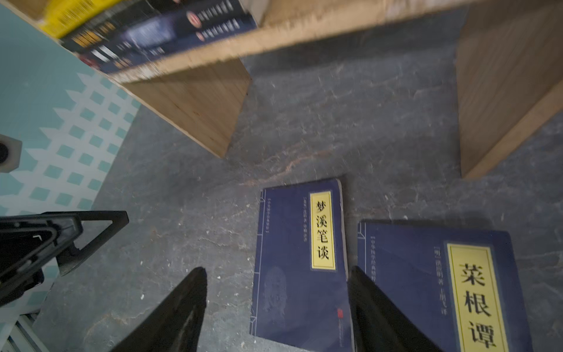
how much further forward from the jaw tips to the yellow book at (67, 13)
13.2 centimetres

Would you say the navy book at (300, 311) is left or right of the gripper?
Right

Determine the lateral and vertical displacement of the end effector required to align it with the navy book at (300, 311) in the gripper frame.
3.1 centimetres right; 16.7 centimetres down

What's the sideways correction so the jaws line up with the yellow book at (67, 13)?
16.4 centimetres left

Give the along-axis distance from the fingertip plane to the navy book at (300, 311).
8.0 centimetres

